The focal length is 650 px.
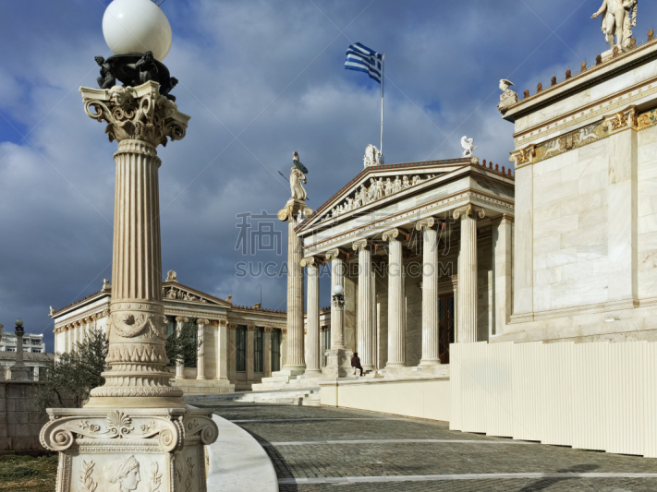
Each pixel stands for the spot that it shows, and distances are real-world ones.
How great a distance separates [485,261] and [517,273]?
14.9 metres

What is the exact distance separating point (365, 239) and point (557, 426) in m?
20.5

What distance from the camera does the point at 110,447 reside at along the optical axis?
5.90 metres

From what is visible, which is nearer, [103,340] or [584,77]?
[584,77]

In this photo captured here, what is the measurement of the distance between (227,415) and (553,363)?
10273 mm

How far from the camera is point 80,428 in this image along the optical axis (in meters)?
5.91

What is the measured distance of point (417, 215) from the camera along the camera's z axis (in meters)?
32.2

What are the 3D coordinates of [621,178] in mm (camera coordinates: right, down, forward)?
(8576, -1975, 18803)

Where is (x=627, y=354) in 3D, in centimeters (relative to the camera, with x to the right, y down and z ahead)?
(673, 243, 1444)

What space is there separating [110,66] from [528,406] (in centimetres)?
1352

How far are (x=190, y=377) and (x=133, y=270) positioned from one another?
158ft

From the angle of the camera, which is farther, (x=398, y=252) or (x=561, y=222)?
(x=398, y=252)

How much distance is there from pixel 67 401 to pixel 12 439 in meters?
3.79

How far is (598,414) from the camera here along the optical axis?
14.9 metres

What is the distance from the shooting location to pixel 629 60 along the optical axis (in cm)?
1883

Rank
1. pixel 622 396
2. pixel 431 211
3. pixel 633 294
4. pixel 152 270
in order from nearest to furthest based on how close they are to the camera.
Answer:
pixel 152 270 → pixel 622 396 → pixel 633 294 → pixel 431 211

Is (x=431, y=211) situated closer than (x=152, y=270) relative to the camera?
No

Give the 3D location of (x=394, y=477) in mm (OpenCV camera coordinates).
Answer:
(1094, 3864, 10790)

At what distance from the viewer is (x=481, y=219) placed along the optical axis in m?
31.2

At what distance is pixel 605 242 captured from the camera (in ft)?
63.0

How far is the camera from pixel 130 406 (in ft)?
21.3

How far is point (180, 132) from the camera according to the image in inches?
305

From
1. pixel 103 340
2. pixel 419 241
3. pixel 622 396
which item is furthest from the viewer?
pixel 419 241
